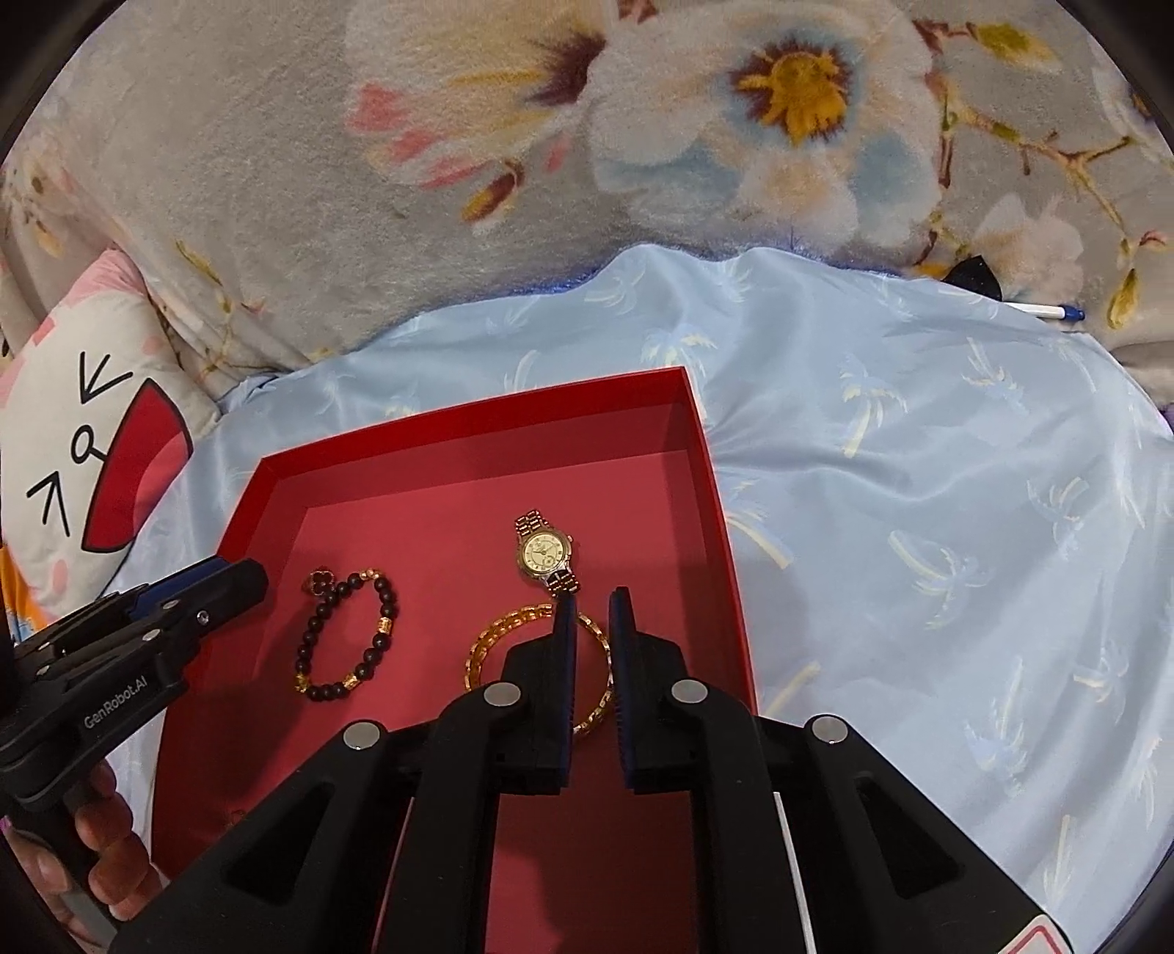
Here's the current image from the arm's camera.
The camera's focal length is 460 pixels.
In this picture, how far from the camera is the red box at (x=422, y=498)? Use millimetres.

The camera is 231 millimetres from the red box at (x=422, y=498).

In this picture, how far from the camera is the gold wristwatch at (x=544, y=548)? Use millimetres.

The camera is 179 millimetres from the gold wristwatch at (x=544, y=548).

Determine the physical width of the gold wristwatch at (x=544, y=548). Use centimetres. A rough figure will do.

My estimate is 2 centimetres.

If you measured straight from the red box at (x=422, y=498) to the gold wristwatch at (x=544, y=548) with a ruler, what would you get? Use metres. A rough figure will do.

That's roughly 0.09 metres.

